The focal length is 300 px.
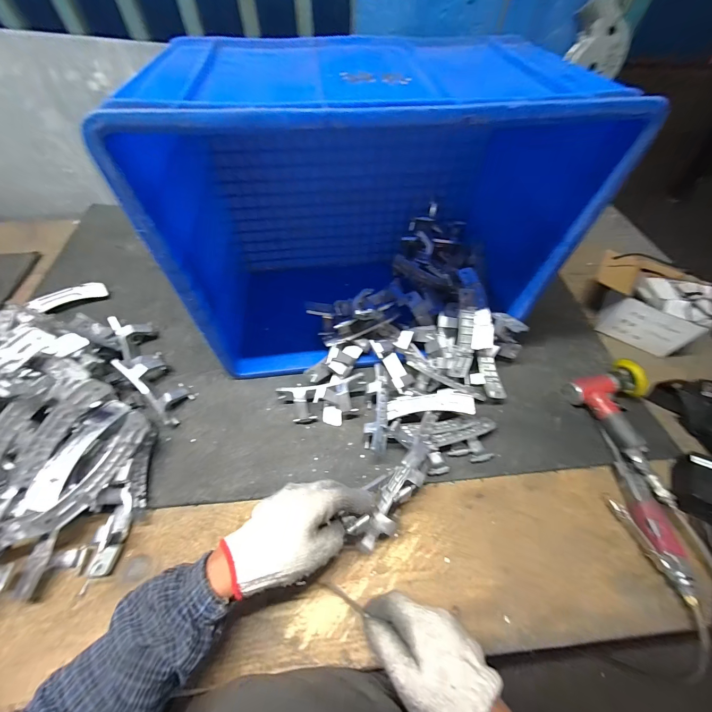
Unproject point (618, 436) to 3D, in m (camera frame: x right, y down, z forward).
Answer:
(0.428, 0.131, 0.497)

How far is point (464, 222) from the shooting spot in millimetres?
631

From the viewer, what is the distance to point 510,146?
52.0cm

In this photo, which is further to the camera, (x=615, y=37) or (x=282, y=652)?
(x=615, y=37)

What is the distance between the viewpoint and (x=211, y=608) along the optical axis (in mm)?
286

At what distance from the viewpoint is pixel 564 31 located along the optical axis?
0.679 meters

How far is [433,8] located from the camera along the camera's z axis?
0.630 metres

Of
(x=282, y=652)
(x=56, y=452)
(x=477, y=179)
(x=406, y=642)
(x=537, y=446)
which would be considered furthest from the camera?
(x=477, y=179)

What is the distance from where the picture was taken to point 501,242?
565 millimetres

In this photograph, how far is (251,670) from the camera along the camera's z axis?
35.6 centimetres

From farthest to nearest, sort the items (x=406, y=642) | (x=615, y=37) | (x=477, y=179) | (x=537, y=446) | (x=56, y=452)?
(x=615, y=37), (x=477, y=179), (x=537, y=446), (x=56, y=452), (x=406, y=642)

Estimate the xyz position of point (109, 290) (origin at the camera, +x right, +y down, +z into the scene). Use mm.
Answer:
(-537, -142, 665)

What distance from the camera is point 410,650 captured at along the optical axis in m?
0.307

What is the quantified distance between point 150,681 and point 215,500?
19.9 centimetres

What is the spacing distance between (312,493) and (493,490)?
0.976 feet

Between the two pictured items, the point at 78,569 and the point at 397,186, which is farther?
the point at 397,186

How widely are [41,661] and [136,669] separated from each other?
0.215 m

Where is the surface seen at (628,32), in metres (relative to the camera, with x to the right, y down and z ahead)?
(0.607, -0.722, 0.679)

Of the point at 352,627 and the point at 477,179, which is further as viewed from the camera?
the point at 477,179

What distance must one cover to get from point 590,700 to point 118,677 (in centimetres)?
125.2

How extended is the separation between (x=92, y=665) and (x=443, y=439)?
450 mm

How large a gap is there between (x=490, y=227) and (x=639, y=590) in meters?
0.594

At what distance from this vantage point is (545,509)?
18.13 inches
